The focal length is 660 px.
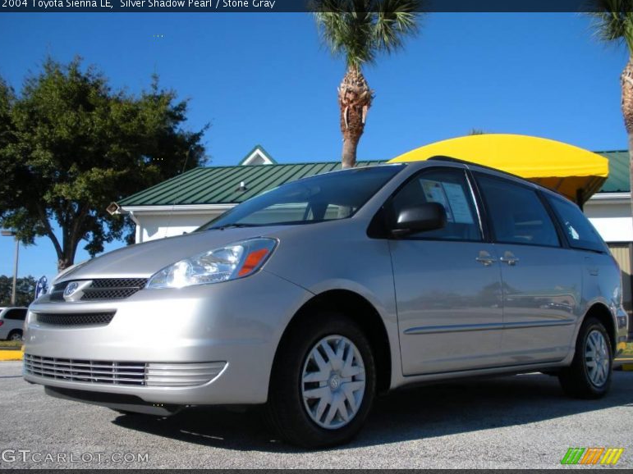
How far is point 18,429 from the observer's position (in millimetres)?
4009

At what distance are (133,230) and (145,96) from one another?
7022mm

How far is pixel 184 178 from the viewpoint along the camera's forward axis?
824 inches

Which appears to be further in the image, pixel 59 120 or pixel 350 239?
pixel 59 120

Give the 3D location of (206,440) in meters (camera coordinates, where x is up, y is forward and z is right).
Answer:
(-1.14, 3.66, -0.61)

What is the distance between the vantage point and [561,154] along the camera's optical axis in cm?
963

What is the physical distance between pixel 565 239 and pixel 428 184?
68.9 inches

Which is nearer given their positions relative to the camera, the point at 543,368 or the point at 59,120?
the point at 543,368

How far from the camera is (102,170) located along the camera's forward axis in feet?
82.5

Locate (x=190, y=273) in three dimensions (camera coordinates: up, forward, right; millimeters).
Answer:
(-186, 3350, -645)

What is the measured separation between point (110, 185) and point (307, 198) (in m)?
22.2

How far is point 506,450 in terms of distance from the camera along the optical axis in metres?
3.51

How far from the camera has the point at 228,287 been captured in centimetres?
324

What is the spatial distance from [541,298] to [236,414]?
2.41 metres

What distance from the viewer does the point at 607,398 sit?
572cm

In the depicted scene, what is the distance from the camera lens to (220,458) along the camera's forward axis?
3.26 meters

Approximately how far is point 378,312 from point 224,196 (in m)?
14.3

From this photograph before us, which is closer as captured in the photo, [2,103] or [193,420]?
[193,420]

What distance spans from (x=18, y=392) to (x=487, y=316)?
408 centimetres

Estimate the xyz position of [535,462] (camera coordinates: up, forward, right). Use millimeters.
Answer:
(-1129, 3272, 1094)

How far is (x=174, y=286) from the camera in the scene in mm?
3313

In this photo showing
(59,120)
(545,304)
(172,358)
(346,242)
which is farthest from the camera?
(59,120)

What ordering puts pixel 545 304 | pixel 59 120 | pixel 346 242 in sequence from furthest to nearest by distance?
pixel 59 120
pixel 545 304
pixel 346 242
